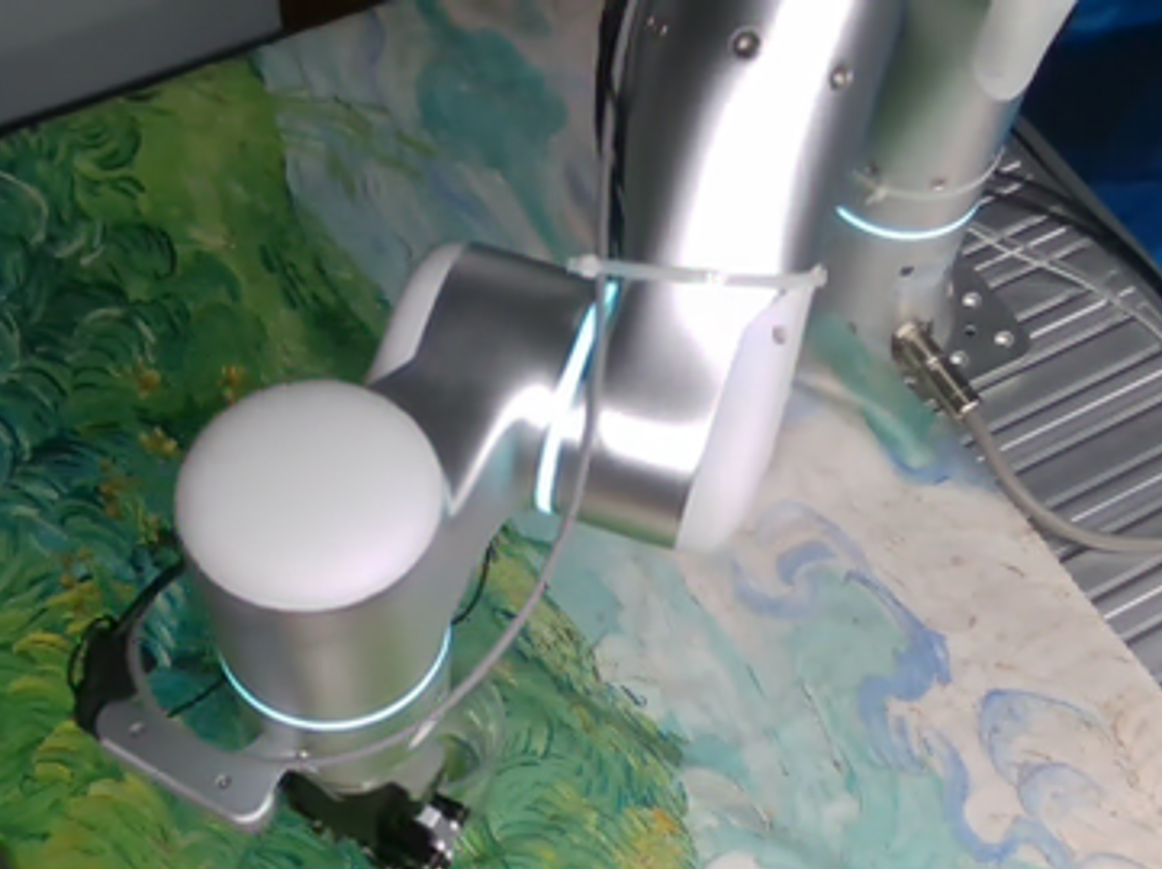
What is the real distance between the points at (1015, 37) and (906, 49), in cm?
7.8
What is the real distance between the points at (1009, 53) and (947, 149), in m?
0.093
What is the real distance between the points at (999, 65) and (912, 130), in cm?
7.7
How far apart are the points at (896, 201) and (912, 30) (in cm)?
13.6
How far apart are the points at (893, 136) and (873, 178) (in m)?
0.041
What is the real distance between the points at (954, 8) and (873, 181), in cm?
16.0
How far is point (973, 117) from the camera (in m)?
0.981
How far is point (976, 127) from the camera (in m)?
0.991
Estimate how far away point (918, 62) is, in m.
0.958
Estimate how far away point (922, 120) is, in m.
0.988
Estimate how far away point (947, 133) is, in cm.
99.2
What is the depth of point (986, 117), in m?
0.985
